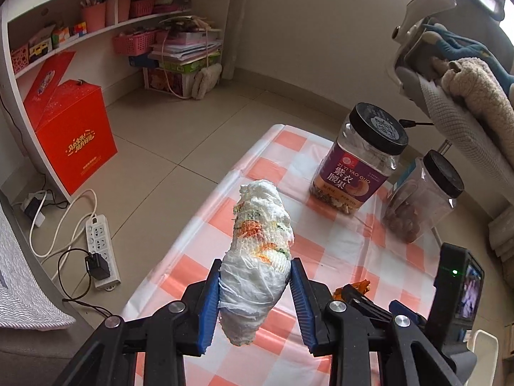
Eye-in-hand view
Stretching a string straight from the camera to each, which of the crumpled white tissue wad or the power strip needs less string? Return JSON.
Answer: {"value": "the crumpled white tissue wad"}
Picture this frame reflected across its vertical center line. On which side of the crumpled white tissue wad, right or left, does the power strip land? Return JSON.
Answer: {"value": "right"}
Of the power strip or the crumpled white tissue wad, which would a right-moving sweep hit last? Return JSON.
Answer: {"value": "the crumpled white tissue wad"}
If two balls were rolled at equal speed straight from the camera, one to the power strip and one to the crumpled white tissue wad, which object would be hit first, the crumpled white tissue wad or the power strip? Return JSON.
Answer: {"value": "the crumpled white tissue wad"}
